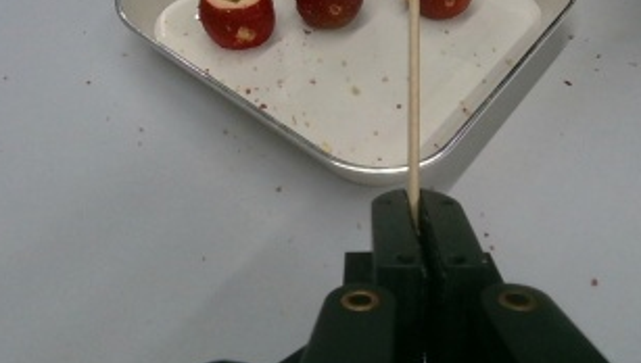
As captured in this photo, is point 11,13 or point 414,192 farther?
point 11,13

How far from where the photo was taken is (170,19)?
0.204 metres

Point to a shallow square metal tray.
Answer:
(508,88)

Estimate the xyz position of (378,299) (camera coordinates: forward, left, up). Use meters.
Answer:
(0.069, -0.009, -0.018)

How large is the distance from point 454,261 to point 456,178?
88 millimetres

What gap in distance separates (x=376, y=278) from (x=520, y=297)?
23 millimetres

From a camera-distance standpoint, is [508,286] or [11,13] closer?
[508,286]

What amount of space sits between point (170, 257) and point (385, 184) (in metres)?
0.073

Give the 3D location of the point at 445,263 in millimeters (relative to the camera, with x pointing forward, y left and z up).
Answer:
(72, -21, -13)

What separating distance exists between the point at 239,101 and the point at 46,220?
7.3 cm

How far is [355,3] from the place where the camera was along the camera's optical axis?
187 mm

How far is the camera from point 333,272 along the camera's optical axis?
0.461ft

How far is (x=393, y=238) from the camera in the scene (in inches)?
3.24

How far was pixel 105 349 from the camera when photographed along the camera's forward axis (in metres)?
0.132

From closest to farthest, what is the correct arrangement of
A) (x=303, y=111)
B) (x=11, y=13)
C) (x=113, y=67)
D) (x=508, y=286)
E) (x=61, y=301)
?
1. (x=508, y=286)
2. (x=61, y=301)
3. (x=303, y=111)
4. (x=113, y=67)
5. (x=11, y=13)

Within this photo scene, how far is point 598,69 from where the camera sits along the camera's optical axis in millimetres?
184

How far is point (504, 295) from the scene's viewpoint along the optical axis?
0.067 meters

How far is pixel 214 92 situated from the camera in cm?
18.4
